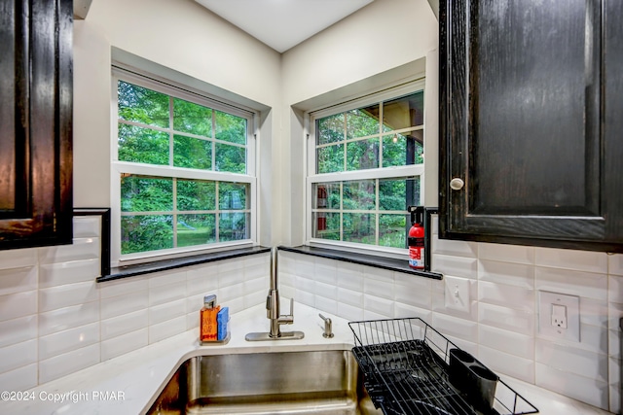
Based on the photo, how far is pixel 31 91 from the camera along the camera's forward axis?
62cm

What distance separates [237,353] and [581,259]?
50.3 inches

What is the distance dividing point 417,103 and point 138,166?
4.70 ft

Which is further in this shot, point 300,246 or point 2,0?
point 300,246

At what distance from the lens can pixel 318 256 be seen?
1.48m

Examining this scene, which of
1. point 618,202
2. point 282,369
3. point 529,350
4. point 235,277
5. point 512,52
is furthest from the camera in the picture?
point 235,277

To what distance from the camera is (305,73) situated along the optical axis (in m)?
1.64

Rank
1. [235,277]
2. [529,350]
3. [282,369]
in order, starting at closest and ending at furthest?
[529,350]
[282,369]
[235,277]

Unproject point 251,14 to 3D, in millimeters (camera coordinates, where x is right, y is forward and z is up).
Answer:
(-313, 1387, 1013)

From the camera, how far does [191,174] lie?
147cm

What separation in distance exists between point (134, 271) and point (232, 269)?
0.48 metres

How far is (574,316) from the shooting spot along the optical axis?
2.67 feet

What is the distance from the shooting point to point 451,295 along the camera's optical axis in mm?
1046

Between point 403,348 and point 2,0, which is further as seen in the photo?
point 403,348

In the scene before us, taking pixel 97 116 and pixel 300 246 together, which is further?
pixel 300 246

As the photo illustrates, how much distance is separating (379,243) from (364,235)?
106mm

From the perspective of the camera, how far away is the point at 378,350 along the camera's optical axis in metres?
1.03

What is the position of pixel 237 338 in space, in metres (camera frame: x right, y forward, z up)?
(-0.34, 1.21, -0.60)

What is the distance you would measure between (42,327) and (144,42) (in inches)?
46.0

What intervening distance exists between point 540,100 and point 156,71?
1.49 metres

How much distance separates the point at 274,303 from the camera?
1229 mm

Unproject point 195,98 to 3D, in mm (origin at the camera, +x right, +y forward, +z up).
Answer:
(-667, 1520, 625)

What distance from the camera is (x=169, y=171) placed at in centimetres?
138
